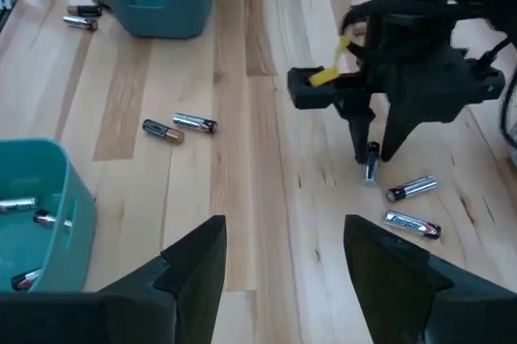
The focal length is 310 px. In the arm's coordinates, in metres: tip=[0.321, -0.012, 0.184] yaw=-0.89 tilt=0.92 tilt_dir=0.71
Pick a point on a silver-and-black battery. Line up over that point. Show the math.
Silver-and-black battery: pixel (21, 203)
Where the gripper would land: (275, 313)
Gap right in the picture ~ -0.251 m
Gap up in the picture ~ 0.099 m
Picture right, in the arm's axes = (cos(yaw), sin(yaw)) = (cos(-0.89), sin(-0.89)) = (0.629, -0.777)
Picture up, in the arm's axes = (-sin(yaw), cos(yaw)) = (0.777, 0.629)
Move = gap right * picture right + gap up * picture up = -0.251 * (0.629, -0.777) + 0.099 * (0.777, 0.629) = (-0.081, 0.257) m
New position = tip + move = (0.321, -0.012) + (-0.081, 0.257) = (0.240, 0.245) m
Distance to move = sqrt((-0.081)**2 + 0.257**2) = 0.269 m
Lined up before moving (within 0.02 m)? 0.269 >= 0.02, so no
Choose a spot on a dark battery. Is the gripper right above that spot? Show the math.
Dark battery: pixel (153, 127)
Where the gripper would land: (275, 313)
Gap right in the picture ~ -0.130 m
Gap up in the picture ~ 0.192 m
Picture right, in the arm's axes = (cos(yaw), sin(yaw)) = (cos(-0.89), sin(-0.89)) = (0.629, -0.777)
Picture up, in the arm's axes = (-sin(yaw), cos(yaw)) = (0.777, 0.629)
Move = gap right * picture right + gap up * picture up = -0.130 * (0.629, -0.777) + 0.192 * (0.777, 0.629) = (0.067, 0.222) m
New position = tip + move = (0.321, -0.012) + (0.067, 0.222) = (0.388, 0.210) m
Distance to move = sqrt(0.067**2 + 0.222**2) = 0.232 m
Lined up (within 0.02 m)? 0.232 >= 0.02, so no
